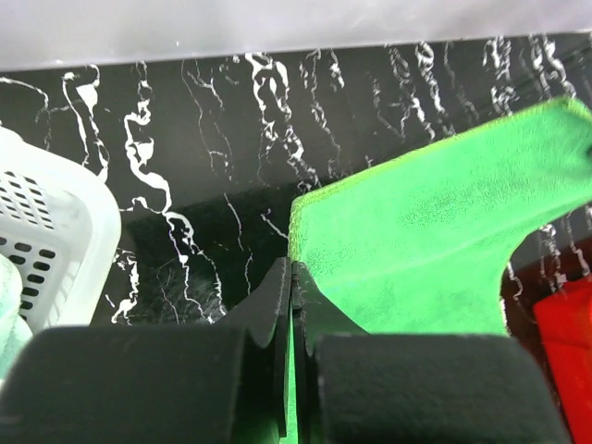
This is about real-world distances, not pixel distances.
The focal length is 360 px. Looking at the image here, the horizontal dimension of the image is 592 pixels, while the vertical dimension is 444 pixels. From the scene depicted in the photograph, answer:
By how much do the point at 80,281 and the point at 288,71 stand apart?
279mm

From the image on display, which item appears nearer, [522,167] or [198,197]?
[522,167]

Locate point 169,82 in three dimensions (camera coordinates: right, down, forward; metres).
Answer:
(-0.114, -0.127, 0.319)

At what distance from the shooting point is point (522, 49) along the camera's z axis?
0.516 metres

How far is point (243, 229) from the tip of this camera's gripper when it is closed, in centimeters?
18.3

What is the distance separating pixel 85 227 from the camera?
0.652ft

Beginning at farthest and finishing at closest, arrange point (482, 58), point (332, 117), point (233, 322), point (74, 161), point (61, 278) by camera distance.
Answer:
point (482, 58) → point (332, 117) → point (74, 161) → point (61, 278) → point (233, 322)

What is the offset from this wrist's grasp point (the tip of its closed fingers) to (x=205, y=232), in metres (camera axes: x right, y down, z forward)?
(-0.077, -0.013, 0.163)

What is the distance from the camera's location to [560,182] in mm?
264

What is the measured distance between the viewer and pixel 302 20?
331 millimetres

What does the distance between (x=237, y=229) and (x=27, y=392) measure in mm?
294

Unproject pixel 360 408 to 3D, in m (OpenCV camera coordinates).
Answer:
(0.005, 0.016, 0.030)

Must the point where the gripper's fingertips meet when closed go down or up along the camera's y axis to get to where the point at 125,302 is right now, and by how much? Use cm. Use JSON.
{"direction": "down", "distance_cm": 4.2}

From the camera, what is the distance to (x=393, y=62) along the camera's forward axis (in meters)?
0.421

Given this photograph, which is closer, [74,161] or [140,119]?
[74,161]

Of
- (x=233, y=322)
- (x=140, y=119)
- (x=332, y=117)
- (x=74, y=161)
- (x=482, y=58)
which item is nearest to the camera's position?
(x=233, y=322)

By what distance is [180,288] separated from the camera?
0.298 m

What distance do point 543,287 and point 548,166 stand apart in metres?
0.268

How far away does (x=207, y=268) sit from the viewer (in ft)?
1.013

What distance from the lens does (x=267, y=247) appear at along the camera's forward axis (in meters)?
0.331

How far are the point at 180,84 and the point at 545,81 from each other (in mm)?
519

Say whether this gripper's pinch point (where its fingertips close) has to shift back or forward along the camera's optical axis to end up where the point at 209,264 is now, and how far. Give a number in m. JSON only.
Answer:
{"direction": "forward", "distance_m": 0.161}

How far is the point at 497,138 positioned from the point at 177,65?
0.276 meters

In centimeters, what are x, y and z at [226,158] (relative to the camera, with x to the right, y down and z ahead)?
(-6.5, -6.1, 32.9)

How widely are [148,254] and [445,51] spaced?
16.86 inches

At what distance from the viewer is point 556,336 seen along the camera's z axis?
42.0 cm

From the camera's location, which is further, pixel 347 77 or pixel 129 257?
pixel 347 77
